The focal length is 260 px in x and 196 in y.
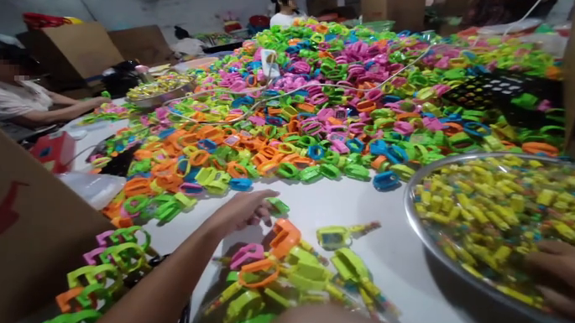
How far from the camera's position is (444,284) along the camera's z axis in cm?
41.4

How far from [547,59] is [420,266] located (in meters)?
1.010

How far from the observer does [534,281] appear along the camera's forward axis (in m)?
0.343

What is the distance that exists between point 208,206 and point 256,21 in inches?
219.94

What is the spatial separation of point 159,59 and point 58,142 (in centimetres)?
420.7

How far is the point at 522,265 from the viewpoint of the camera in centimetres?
35.3

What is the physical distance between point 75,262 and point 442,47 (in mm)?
1223

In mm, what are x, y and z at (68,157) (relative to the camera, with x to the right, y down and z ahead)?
(-848, -29, 1058)

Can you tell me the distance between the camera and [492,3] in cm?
154.5

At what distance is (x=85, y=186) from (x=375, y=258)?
69.0 centimetres

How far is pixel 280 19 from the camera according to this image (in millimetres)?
2347

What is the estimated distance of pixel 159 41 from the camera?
406.6cm

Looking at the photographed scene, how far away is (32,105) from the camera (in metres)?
1.645

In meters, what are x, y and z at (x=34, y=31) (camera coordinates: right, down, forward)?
(-2.221, -1.519, 2.122)

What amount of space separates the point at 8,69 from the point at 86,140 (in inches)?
37.91

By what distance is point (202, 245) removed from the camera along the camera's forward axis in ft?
1.329

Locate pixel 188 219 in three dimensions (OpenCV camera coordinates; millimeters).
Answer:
(-227, 168, 655)

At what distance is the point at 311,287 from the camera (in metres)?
0.423
